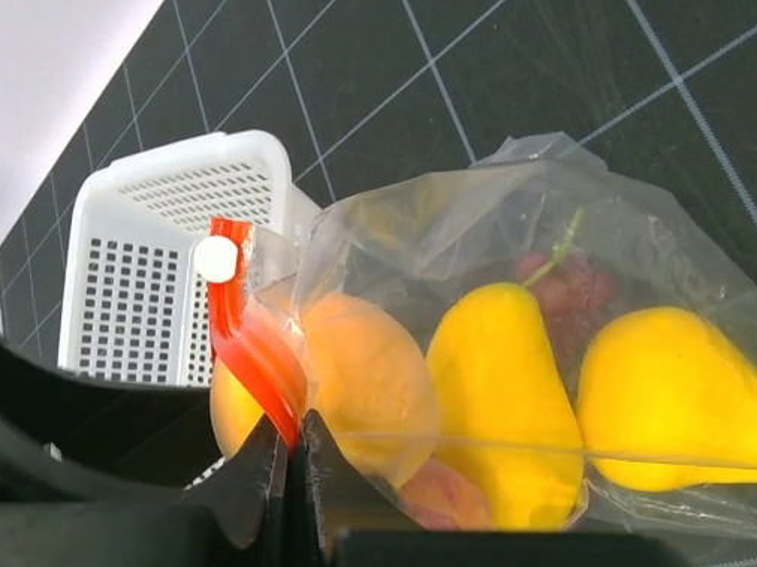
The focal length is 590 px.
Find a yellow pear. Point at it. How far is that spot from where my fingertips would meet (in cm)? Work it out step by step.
Where the fingertips would meet: pixel (291, 427), depth ≈ 14.9 cm
Yellow pear: pixel (670, 394), depth ≈ 23.2 cm
Ahead = object depth - fingertip depth = 23.2 - 14.9 = 8.3 cm
Right of the fingertips ≈ 15.0 cm
Down from the fingertips ≈ -0.3 cm
Distance = √(ahead² + right² + down²) = √(8.3² + 15.0² + (-0.3)²) = 17.1 cm
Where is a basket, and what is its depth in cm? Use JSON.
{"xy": [136, 296], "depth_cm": 52.7}
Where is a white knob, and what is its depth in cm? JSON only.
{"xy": [216, 253], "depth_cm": 18.7}
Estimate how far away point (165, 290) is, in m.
0.535
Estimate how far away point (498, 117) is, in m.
0.342
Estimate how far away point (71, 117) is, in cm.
73.3
